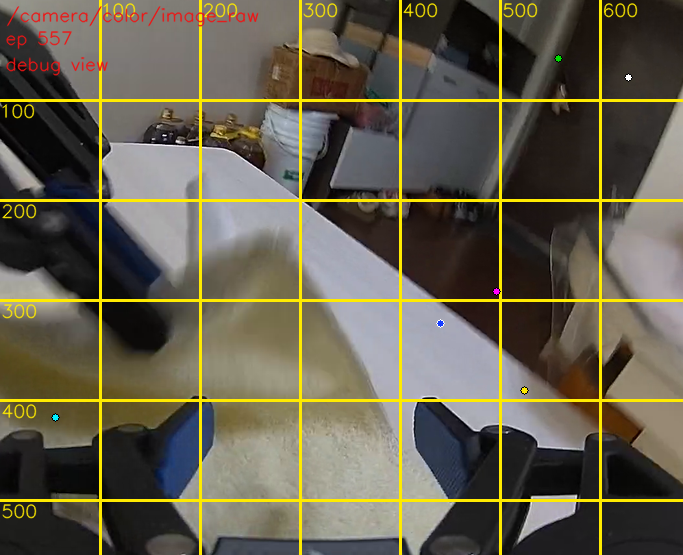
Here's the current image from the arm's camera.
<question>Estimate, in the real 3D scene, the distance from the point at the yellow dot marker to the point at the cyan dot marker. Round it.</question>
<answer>Roughly 0.3 meters.</answer>
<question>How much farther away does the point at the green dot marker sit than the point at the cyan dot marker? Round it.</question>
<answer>Roughly 2.7 meters.</answer>
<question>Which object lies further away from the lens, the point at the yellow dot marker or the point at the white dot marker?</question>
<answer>The point at the white dot marker.</answer>
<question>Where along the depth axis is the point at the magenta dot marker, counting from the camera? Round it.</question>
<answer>Roughly 2.2 meters.</answer>
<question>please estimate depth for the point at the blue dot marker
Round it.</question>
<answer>Roughly 0.4 meters.</answer>
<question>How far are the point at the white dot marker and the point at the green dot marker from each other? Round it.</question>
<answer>Roughly 0.5 meters.</answer>
